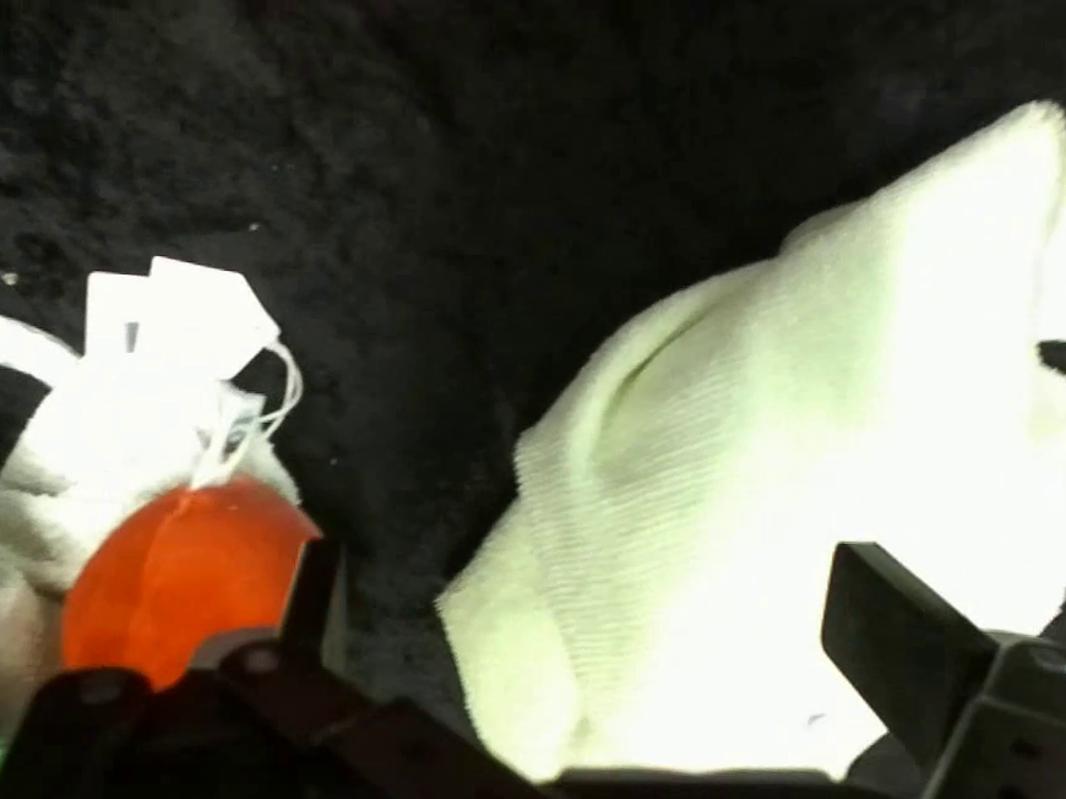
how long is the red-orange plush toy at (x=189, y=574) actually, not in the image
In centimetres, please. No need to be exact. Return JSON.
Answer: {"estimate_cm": 7}
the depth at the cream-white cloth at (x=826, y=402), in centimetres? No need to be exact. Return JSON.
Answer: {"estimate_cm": 24}
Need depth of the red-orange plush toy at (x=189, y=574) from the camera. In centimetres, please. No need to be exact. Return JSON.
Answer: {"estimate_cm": 22}
